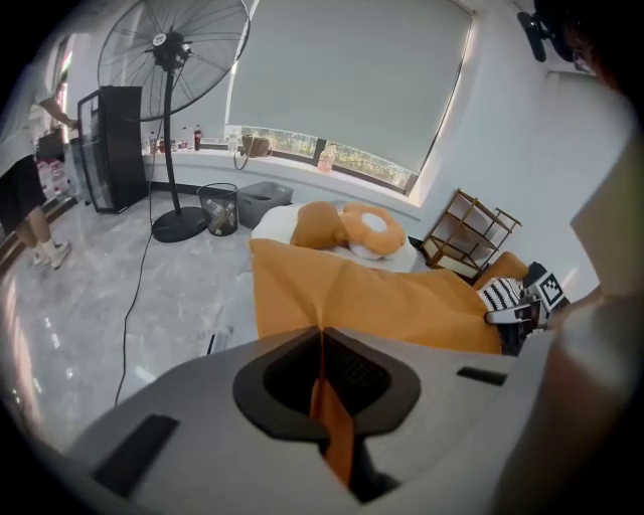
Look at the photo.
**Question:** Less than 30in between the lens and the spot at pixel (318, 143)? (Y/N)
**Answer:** N

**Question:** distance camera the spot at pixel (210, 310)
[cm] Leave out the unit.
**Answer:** 51

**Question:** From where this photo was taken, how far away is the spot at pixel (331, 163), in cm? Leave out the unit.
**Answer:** 108

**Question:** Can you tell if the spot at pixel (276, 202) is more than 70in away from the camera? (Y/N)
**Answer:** N

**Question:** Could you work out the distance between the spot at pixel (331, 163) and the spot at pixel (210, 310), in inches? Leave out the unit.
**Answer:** 48

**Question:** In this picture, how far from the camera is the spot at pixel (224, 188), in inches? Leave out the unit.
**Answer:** 43

